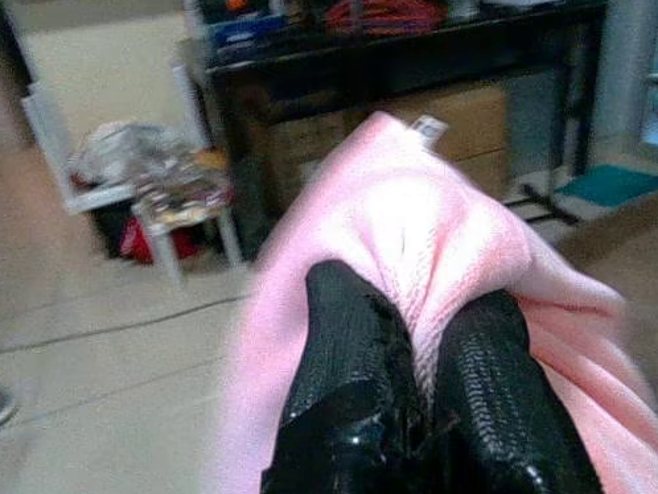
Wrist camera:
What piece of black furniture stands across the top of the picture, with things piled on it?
Table
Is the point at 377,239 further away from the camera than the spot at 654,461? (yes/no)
No.
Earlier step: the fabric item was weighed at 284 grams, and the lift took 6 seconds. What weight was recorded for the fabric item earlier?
It was recorded as 284 grams.
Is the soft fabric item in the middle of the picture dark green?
No, it's pink.
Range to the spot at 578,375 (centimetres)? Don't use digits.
Eleven centimetres.
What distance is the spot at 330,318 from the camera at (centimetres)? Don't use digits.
Seven centimetres.
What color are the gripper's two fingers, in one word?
Black
